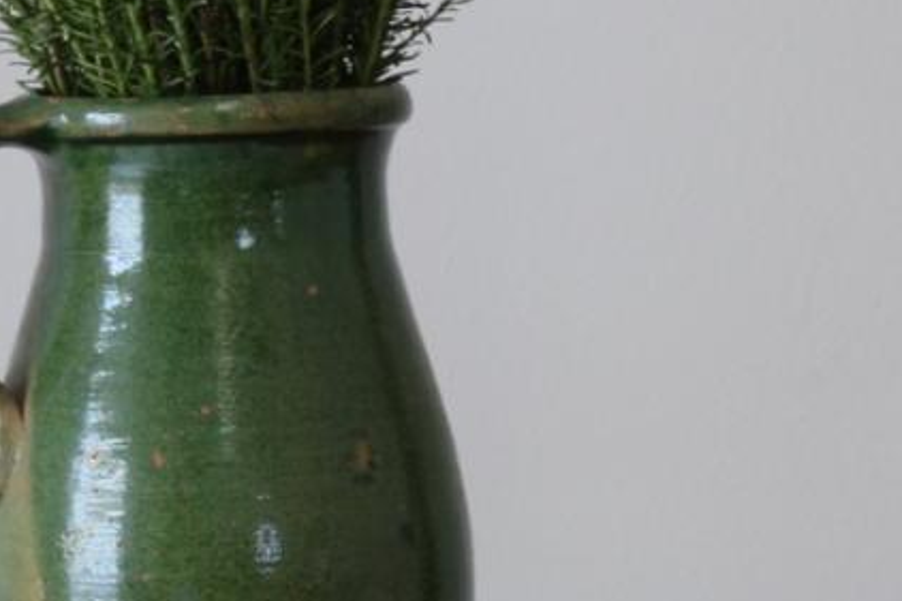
- the depth at the pitcher rim? Answer in m.
- Close to 1.79m.
- Give the 3D distance separating the green ceramic pitcher at (212,492) and the pitcher rim at (212,116). Answer in m.
- I get 0.12m.
- How far does the green ceramic pitcher lie from the point of view of this shot? Answer in m.
- Roughly 1.79m.
- How far does the point at (103,441) lie from the point of view of this shot? Answer in m.
- Somewhere near 1.80m.
